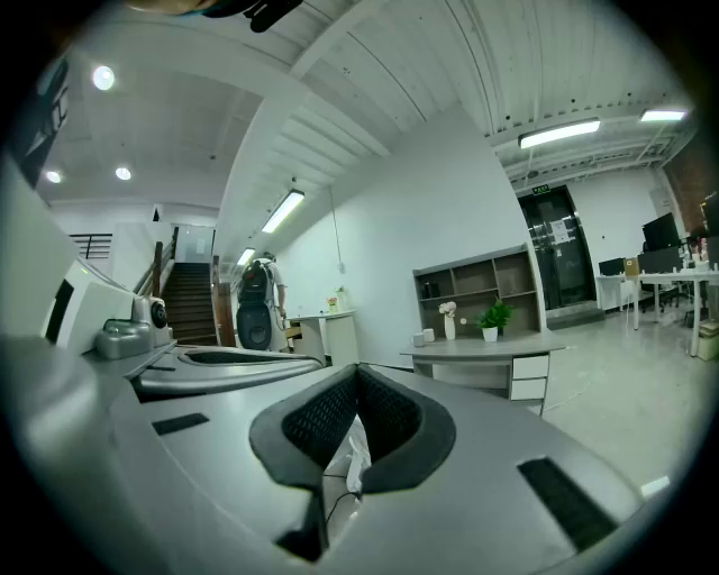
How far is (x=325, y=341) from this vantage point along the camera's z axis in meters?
2.226

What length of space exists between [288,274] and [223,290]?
4.033ft

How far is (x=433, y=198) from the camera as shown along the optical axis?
1.387m

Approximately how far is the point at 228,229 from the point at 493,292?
3761 mm

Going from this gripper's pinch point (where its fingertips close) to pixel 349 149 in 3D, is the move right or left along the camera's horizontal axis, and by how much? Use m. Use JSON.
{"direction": "left", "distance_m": 0.122}

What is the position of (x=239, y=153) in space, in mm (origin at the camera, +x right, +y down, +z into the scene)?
(-1181, -1283, 1200)

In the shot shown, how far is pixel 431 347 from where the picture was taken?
1121mm

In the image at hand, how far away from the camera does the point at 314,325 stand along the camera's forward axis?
207.4 cm

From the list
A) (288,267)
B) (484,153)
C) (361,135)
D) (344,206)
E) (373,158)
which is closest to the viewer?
(484,153)

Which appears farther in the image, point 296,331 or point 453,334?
point 296,331

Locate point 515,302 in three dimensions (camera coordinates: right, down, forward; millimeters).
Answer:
(1099, 132, 955)

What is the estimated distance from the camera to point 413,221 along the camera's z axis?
5.018 feet

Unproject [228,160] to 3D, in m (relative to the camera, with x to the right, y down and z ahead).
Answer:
(-1.701, -1.603, 1.557)

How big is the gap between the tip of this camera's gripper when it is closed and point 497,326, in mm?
1214

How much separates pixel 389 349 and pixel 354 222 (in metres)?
1.549

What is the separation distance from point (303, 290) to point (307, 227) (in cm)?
105.7

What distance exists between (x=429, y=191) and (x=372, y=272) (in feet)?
3.315

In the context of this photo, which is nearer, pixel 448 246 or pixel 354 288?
pixel 448 246

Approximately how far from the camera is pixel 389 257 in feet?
5.668

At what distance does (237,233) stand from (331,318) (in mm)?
2949

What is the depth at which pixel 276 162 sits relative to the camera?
1.710 meters

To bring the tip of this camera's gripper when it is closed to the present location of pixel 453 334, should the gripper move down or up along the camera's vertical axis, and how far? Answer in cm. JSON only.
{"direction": "down", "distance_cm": 33.4}

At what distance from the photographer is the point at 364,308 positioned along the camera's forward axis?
1.947 m

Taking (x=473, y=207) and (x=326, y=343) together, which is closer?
(x=473, y=207)

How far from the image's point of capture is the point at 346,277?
2128 mm

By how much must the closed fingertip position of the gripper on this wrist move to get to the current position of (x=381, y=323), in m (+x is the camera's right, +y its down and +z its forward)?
(0.234, 0.381, 1.695)

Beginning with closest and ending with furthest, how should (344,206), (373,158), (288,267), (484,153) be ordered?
(484,153), (373,158), (344,206), (288,267)
